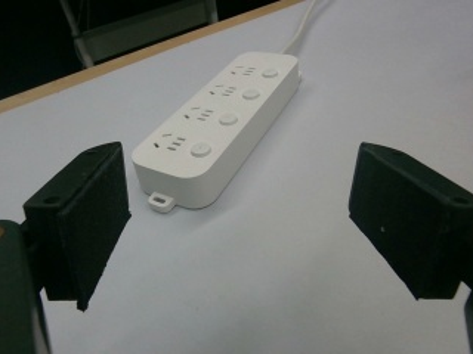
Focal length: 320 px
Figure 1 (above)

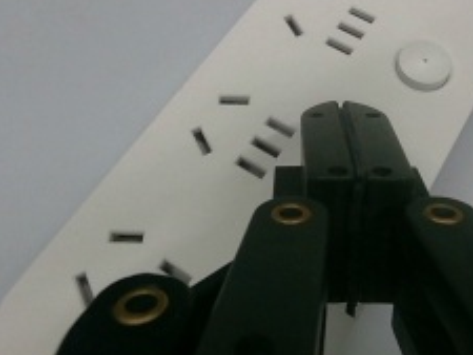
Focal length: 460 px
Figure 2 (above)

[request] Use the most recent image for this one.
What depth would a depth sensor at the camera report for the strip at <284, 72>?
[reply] 12.3 cm.
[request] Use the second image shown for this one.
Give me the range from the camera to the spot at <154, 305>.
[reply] 6.4 cm.
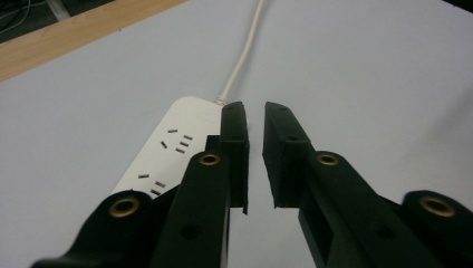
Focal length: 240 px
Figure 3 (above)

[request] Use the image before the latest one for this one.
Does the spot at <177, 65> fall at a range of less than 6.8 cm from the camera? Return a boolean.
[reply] False
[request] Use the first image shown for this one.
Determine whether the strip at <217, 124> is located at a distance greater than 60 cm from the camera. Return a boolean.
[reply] False
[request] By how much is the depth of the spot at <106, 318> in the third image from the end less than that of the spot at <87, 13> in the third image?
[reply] 17.7 cm.
